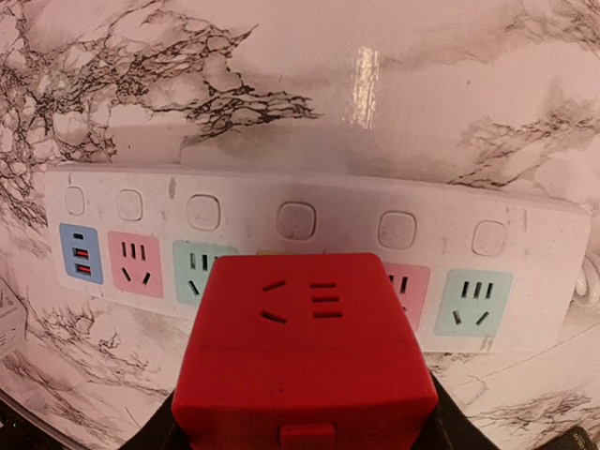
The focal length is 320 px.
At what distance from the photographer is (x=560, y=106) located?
12.5 cm

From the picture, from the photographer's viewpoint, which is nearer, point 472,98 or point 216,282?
point 216,282

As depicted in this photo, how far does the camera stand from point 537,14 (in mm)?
115

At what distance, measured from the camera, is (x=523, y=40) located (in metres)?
0.121

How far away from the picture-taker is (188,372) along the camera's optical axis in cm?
6.6

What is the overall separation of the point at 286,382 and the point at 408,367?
27mm

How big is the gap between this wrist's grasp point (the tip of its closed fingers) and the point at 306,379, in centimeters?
3.5

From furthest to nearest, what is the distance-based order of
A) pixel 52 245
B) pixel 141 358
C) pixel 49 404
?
pixel 49 404 > pixel 141 358 > pixel 52 245

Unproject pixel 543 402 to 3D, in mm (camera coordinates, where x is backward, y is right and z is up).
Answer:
(-166, 188, -135)

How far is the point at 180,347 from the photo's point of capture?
0.658 ft

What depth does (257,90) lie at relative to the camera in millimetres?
153

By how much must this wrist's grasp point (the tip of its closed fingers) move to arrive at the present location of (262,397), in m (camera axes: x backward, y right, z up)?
(0.034, -0.007, 0.016)

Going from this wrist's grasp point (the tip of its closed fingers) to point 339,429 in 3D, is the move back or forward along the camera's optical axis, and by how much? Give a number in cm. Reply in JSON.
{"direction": "back", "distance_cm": 3.4}

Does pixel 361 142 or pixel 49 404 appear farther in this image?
pixel 49 404

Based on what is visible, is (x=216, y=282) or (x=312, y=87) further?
(x=312, y=87)

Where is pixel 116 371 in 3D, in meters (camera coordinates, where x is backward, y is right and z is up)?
(-0.222, -0.146, -0.123)

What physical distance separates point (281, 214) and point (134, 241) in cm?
7.9

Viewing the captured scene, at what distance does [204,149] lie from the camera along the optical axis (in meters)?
0.165

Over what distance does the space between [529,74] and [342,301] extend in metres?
0.152

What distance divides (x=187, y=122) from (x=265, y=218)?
7.5 cm

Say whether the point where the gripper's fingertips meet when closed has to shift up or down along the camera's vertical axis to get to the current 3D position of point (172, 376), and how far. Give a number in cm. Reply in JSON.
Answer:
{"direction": "down", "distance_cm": 6.1}

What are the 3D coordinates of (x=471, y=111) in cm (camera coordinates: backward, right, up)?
(-13.7, 8.8, 5.5)

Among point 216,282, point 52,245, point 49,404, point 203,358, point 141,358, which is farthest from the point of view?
point 49,404

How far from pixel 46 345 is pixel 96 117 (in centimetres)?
23.1

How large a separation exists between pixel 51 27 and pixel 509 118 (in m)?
0.305

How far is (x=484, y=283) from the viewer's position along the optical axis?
0.119 metres

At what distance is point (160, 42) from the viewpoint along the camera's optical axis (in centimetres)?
15.4
